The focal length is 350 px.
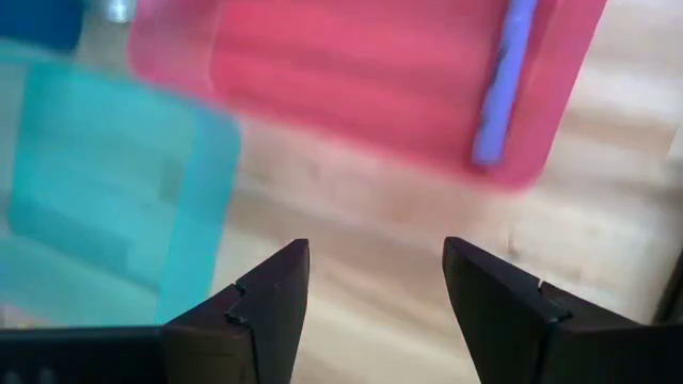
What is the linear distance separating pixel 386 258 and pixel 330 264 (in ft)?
0.144

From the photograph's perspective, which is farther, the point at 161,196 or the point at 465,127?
the point at 161,196

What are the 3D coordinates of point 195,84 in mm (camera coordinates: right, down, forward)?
(-124, -88, 280)

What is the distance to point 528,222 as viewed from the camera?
23.2cm

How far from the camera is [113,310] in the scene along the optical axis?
31.9 centimetres

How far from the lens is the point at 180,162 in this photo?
289 millimetres

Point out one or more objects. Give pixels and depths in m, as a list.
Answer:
- purple marker (502, 86): 0.214 m

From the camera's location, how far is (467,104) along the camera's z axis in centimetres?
23.5

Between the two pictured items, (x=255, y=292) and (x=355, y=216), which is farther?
(x=355, y=216)

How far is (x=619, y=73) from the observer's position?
0.696 ft

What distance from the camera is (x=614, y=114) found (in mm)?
215

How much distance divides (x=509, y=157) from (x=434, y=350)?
0.487ft

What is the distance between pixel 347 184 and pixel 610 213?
0.175 m

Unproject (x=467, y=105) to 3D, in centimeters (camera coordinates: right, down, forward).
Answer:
(8.2, -5.9, 23.5)

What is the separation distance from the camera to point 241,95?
27.2 centimetres

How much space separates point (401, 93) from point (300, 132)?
80mm

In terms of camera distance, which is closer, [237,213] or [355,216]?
[355,216]

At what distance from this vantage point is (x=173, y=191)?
0.962 ft
